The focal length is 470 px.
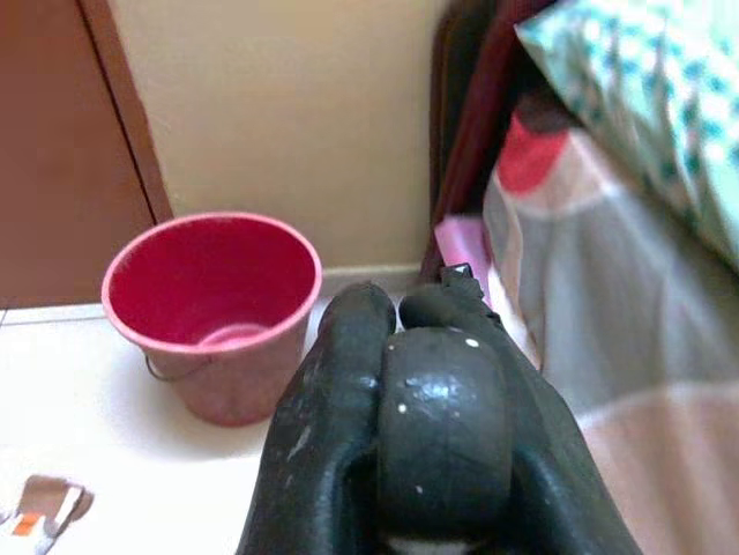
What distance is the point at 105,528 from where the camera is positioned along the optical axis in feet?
2.291

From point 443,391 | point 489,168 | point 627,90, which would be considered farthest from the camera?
point 489,168

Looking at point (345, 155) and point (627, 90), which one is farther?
point (345, 155)

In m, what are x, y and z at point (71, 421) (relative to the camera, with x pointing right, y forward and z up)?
(-0.507, 0.799, -0.255)

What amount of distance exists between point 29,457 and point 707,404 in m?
0.913

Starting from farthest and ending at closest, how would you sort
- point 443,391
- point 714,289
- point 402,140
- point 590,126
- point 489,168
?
point 402,140
point 489,168
point 590,126
point 714,289
point 443,391

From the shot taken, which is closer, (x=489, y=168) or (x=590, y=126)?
(x=590, y=126)

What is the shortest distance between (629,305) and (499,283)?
0.220 metres

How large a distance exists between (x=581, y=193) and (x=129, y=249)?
62.4 cm

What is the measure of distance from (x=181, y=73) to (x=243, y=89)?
0.275 feet

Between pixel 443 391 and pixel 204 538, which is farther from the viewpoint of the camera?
pixel 204 538

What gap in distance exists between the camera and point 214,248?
804mm

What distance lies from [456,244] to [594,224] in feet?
0.873

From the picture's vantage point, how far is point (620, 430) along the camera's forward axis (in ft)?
1.353

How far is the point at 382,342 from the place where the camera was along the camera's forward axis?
68 millimetres

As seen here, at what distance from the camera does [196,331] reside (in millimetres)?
869

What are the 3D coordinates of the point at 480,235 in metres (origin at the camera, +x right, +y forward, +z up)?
(0.162, 0.695, 0.052)

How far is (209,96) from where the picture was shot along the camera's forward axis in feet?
2.262

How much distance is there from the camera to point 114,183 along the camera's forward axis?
77.6 cm

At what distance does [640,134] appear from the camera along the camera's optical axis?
15.79 inches

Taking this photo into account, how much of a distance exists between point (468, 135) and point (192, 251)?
480 millimetres

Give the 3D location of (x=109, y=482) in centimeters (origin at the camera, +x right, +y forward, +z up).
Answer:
(-41.0, 74.2, -33.3)

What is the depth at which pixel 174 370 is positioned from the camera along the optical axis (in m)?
0.672
